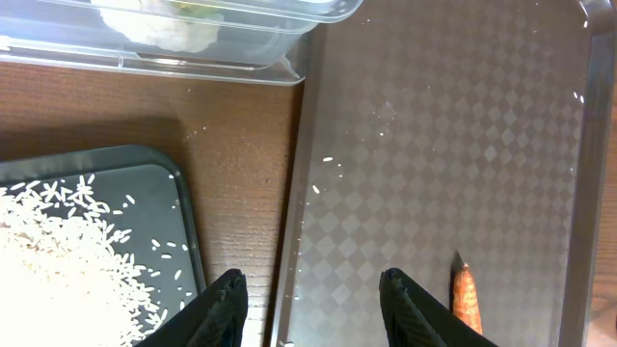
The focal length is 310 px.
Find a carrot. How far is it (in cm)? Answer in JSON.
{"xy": [466, 308], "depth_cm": 24.6}
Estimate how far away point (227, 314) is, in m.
0.079
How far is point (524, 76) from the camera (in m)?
0.284
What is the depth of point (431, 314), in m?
0.066
